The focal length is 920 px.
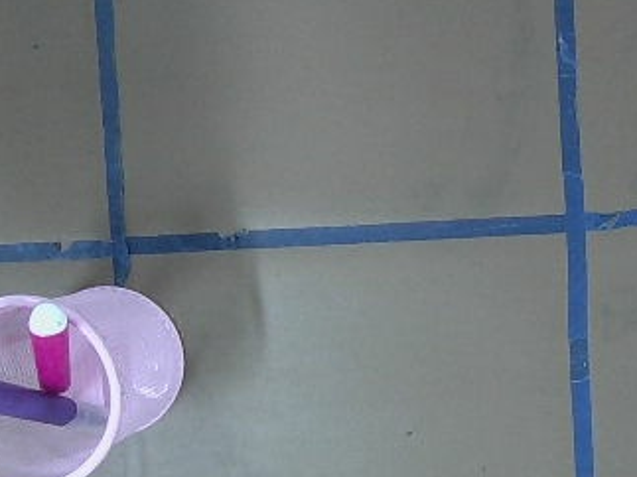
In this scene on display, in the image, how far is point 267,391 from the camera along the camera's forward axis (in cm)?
50.5

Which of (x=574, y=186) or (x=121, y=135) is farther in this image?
(x=121, y=135)

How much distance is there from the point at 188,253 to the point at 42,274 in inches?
3.24

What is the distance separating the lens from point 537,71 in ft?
1.554

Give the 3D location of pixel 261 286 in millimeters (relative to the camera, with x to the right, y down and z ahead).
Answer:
(-31, 26, 504)

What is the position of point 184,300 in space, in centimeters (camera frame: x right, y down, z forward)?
(-7.2, 3.4, 51.1)

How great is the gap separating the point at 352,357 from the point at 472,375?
2.59 inches

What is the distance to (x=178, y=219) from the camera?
1.673 ft

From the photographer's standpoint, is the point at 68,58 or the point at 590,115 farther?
the point at 68,58

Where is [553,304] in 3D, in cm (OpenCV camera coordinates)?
(12.4, 3.5, 47.7)

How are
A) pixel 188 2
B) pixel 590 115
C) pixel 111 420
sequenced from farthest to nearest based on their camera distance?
pixel 188 2, pixel 590 115, pixel 111 420

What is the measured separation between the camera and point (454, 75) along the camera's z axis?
1.579ft

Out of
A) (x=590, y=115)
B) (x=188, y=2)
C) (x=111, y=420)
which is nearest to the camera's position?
(x=111, y=420)

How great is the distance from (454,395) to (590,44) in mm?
199

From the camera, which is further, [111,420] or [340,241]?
[340,241]

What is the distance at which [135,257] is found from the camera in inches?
20.27

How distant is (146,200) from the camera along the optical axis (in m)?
0.512

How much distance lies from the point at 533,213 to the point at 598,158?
45 mm

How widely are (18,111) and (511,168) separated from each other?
268 millimetres

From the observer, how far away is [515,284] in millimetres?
480

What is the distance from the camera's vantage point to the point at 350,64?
49.1cm

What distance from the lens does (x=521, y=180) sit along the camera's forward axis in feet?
1.566

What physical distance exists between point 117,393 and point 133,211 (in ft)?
0.410
